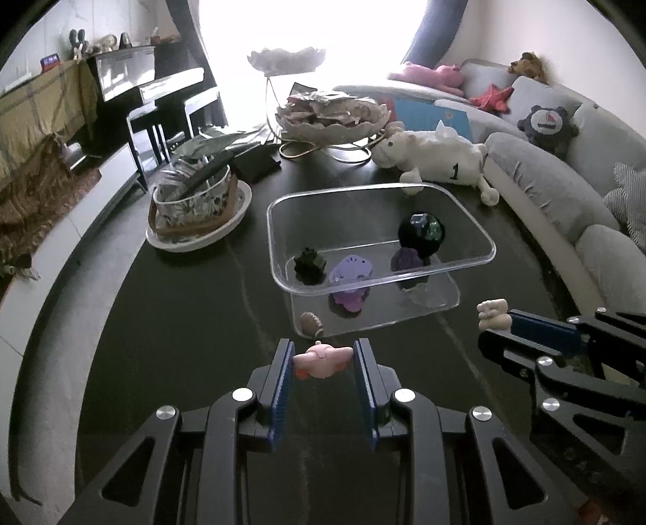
- What's the distance from my viewpoint to the dark green toy at pixel [309, 262]?
Options: 7cm | 15cm | 32cm
- 32cm
- Need depth of the white plate at pixel [207, 239] from the camera.
Options: 17cm | 8cm | 36cm | 79cm
- 36cm
- Which of the purple toy at pixel [350, 272] and the white plush animal at pixel [435, 155] is at the front, depth-wise?
Options: the purple toy | the white plush animal
- the purple toy
- How far does the dark ball at pixel [421, 232] lie from the point of view of this shot?
Options: 15cm | 21cm | 31cm
- 31cm
- how far away is the small football at pixel [312, 323] from the camera in this shot
Options: 26cm | 47cm
- 26cm
- How long would a straight line from the small pink toy at pixel [321, 360] to the purple toy at pixel [350, 272] be?
Options: 19cm | 36cm
- 19cm
- Distance of the small pink toy at pixel [321, 360] from the lens?
Options: 2cm | 7cm | 4cm | 11cm
- 11cm
